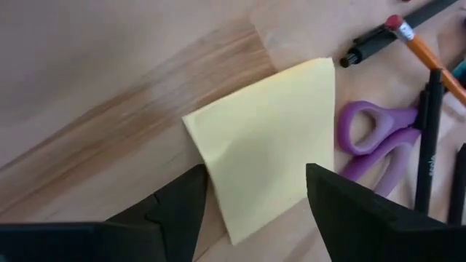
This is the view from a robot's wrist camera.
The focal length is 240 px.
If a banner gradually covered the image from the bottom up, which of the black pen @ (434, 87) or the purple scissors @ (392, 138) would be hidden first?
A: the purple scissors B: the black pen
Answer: A
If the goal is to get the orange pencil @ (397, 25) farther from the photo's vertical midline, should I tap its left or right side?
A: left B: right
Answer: A
